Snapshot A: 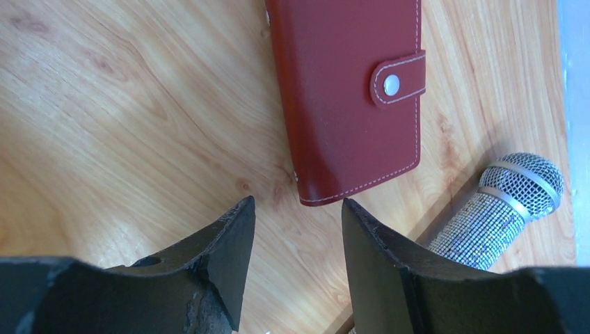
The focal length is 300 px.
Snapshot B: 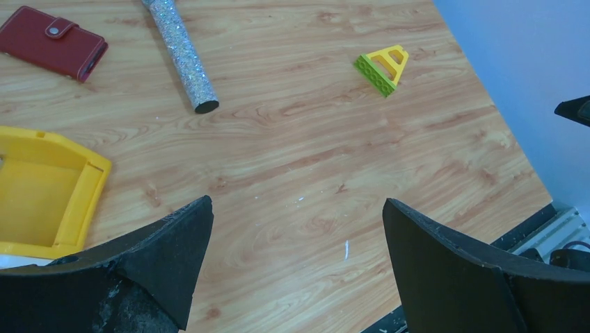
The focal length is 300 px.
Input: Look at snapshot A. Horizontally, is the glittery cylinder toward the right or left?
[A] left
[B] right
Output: B
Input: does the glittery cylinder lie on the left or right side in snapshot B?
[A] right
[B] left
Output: B
